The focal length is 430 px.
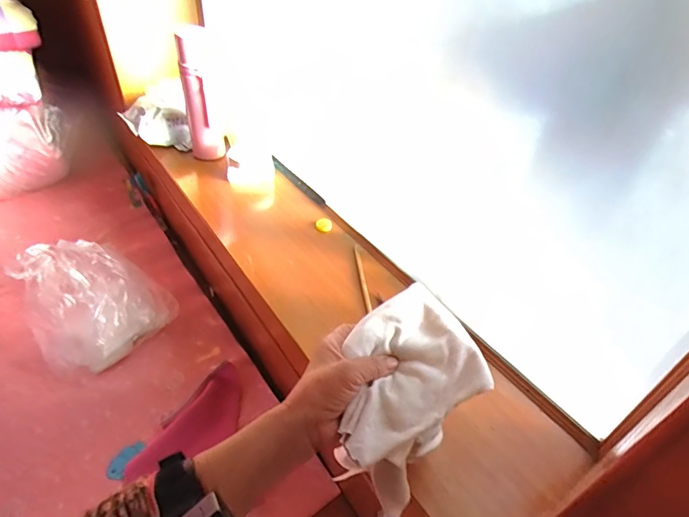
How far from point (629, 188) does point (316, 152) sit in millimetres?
937

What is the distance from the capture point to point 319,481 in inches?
26.49

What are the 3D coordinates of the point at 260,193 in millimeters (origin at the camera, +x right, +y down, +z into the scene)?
(-180, -139, 918)

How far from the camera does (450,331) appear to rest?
1.394ft

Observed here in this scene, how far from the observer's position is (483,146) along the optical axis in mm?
1312

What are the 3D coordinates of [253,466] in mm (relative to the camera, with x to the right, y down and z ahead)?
(-74, 170, 348)

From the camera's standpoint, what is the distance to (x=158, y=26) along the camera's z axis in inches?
36.74

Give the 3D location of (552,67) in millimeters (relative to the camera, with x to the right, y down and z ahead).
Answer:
(742, -679, 1514)

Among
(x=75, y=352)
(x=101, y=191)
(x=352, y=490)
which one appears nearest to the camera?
(x=352, y=490)

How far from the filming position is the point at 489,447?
0.501 meters

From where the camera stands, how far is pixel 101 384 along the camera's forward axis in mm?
796

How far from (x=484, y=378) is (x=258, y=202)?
0.633 m

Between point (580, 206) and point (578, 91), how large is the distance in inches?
18.07

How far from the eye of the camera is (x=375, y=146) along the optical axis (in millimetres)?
1140

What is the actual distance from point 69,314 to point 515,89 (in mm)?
1478

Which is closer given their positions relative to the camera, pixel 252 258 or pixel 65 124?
pixel 252 258

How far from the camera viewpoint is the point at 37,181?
121.3cm

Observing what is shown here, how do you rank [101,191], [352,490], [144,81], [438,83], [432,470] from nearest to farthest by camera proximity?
1. [432,470]
2. [352,490]
3. [144,81]
4. [101,191]
5. [438,83]

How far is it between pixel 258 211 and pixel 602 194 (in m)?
1.029

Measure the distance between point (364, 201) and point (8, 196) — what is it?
1.004 meters

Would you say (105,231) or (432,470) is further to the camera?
(105,231)

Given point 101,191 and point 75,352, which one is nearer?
point 75,352

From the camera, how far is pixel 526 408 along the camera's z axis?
1.755 ft
